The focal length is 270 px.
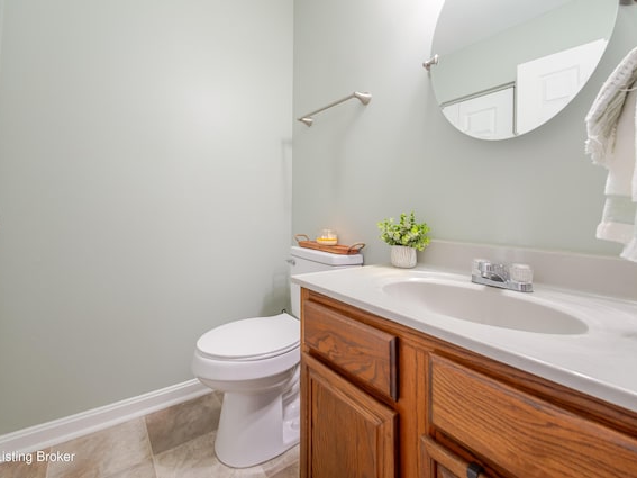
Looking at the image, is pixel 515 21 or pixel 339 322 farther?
pixel 515 21

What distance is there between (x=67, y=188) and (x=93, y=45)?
2.15 ft

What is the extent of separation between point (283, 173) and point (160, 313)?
108cm

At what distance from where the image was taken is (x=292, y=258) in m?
1.42

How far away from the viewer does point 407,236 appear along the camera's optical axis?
991mm

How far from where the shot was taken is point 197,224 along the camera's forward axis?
4.73 feet

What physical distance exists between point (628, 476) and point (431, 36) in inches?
49.4

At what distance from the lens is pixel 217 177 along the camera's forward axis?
1496mm

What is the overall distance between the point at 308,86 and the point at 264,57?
336 mm

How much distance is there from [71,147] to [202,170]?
55 centimetres

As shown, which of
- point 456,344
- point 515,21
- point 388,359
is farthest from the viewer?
point 515,21

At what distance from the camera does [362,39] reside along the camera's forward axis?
4.24 ft

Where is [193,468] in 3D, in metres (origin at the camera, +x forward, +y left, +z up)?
(1.02, 0.49, -0.89)

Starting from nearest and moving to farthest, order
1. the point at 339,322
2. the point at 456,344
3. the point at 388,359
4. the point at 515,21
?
the point at 456,344 < the point at 388,359 < the point at 339,322 < the point at 515,21

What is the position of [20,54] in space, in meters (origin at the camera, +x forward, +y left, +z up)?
(1.03, 1.20, 0.74)

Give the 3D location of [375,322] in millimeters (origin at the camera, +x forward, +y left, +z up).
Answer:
(602, -127, -186)

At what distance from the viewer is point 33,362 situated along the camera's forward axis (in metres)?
1.07

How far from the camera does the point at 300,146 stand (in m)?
1.71

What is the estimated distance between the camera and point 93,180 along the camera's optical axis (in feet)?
3.87

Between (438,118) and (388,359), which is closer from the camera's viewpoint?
(388,359)

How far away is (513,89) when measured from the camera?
83 centimetres

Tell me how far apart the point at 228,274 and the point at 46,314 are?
0.79 meters

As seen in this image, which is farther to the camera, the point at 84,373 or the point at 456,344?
the point at 84,373
